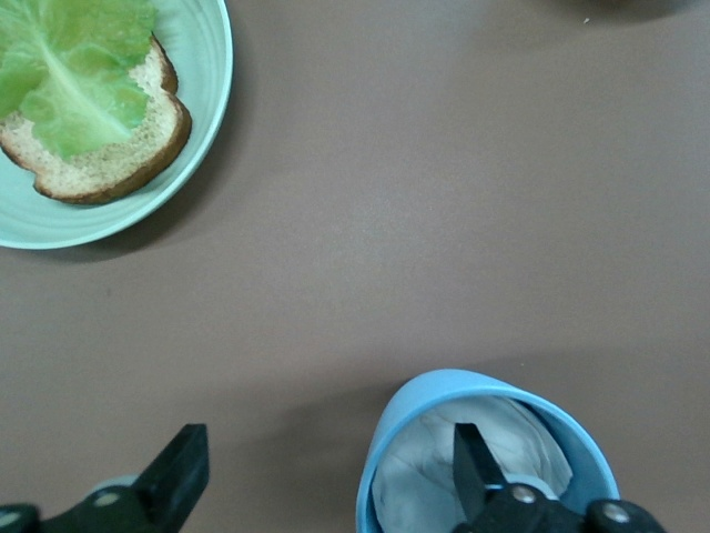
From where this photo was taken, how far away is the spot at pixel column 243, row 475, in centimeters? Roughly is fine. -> about 23 centimeters
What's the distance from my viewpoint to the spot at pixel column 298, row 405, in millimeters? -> about 233 millimeters
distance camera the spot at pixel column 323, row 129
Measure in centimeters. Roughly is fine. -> about 24 centimeters
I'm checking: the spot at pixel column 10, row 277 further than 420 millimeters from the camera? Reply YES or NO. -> NO
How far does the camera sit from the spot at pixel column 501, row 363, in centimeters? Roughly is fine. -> about 23 centimeters
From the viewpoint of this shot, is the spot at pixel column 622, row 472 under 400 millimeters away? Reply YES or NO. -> YES
